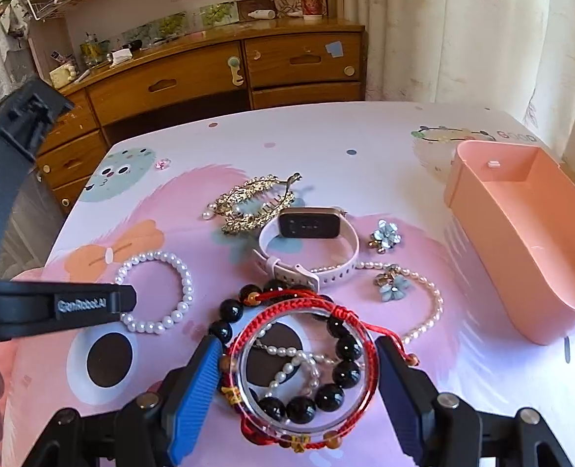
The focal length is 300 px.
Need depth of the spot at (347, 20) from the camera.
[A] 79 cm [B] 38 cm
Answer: A
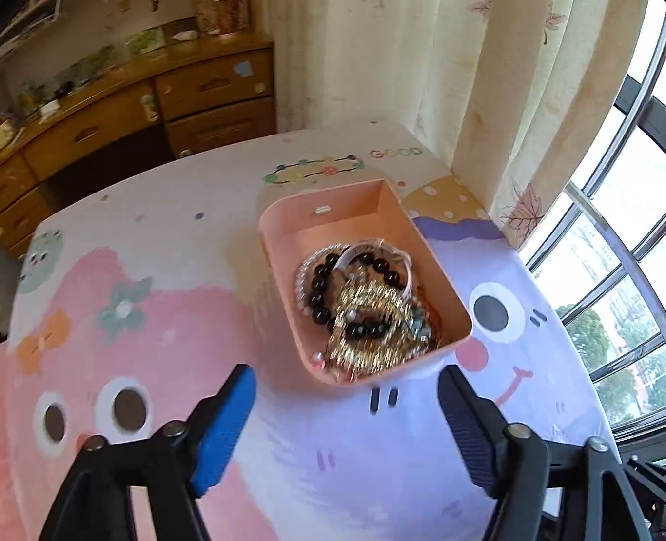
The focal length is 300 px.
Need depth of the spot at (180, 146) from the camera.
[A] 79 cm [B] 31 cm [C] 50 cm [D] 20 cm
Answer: A
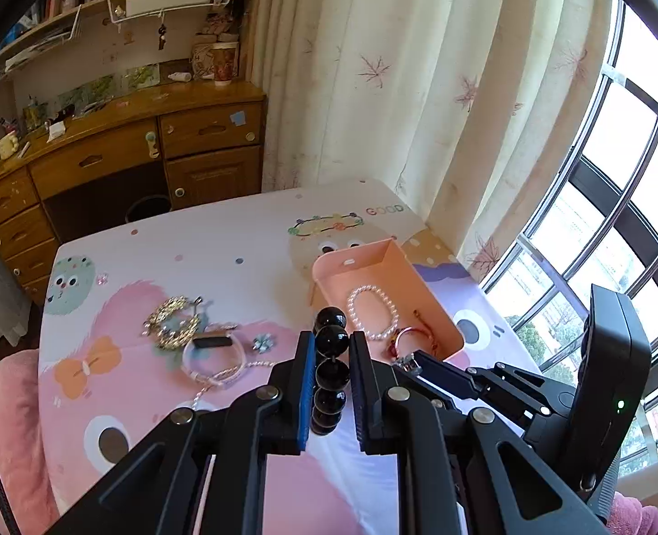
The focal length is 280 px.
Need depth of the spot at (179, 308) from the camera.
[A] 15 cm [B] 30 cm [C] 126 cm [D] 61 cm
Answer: B
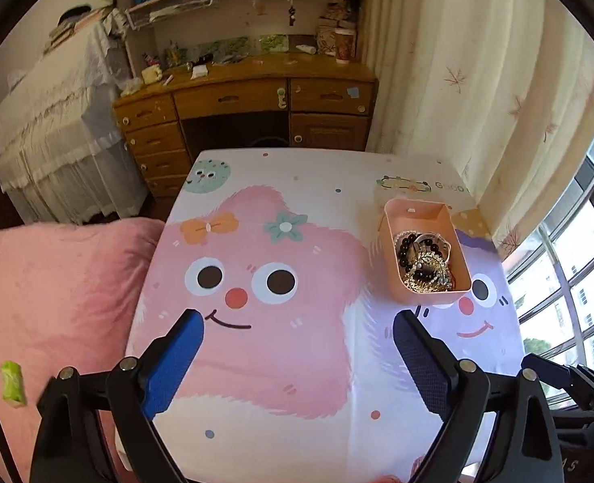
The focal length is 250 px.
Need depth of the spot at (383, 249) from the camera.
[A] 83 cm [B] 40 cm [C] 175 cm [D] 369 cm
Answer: B
